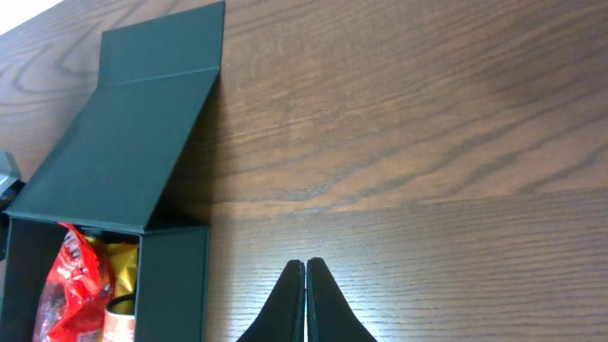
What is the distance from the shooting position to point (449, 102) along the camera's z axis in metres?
0.236

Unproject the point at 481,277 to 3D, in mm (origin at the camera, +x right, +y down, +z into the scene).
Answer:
(129, 77, 218)

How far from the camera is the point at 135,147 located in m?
0.294

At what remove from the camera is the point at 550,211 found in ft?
0.676

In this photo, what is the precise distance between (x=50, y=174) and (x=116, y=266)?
124 mm

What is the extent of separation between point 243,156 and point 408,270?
180 millimetres

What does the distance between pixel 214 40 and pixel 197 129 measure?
0.099 metres

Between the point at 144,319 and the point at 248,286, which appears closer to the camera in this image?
the point at 144,319

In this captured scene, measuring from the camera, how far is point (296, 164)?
0.282 metres

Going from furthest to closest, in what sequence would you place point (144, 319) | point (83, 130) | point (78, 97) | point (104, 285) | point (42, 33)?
point (42, 33)
point (78, 97)
point (83, 130)
point (104, 285)
point (144, 319)

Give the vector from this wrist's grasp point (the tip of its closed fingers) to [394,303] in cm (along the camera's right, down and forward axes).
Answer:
(7.3, 7.0, 14.5)

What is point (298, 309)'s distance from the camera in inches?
2.61

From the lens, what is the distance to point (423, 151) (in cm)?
24.1

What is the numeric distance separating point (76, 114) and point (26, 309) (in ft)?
0.796

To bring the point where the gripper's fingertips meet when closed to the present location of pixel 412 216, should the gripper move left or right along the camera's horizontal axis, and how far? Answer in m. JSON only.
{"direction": "right", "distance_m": 0.087}

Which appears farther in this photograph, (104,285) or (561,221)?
(104,285)

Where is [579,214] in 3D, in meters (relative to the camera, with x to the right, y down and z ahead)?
(0.183, 0.029, 0.200)

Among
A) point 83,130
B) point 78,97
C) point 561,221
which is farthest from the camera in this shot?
point 78,97

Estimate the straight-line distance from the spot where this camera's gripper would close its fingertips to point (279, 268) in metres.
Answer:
0.195

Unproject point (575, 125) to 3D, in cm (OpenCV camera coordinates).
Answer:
(18.4, -2.9, 20.5)

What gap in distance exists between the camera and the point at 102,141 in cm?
32.2

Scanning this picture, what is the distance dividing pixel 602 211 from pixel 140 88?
43.1 cm

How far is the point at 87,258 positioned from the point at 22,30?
0.438m

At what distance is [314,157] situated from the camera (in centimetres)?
27.6

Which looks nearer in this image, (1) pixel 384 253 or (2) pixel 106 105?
(1) pixel 384 253

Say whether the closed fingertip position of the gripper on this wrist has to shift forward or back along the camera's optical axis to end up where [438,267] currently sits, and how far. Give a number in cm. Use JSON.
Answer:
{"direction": "forward", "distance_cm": 13.5}

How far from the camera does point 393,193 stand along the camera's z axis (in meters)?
0.247
